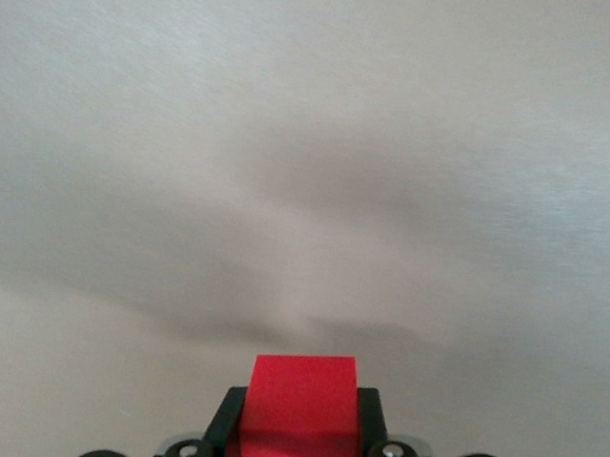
In this image, the depth of point [52, 429] is roughly 229 mm.
In this image, the depth of point [264, 155] is roughly 193 mm.
In this image, the depth of point [53, 120] is roughly 198 mm.
In this image, the depth of point [270, 449] is roughly 134 mm.
In this image, the depth of point [570, 370] is roughly 204 mm.
In this image, the depth of point [430, 126] is roughly 184 mm.
The depth at point [22, 167] is 203 mm.
Point [52, 429] and point [570, 370] sit about 249 mm from each other.
